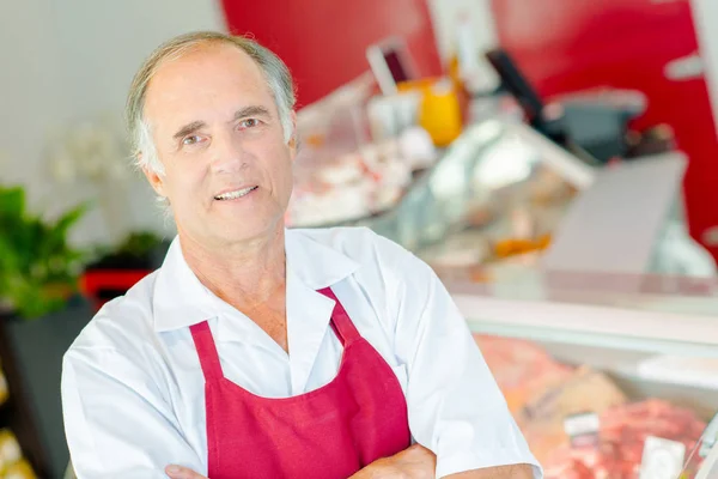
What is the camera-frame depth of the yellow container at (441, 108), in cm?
355.7
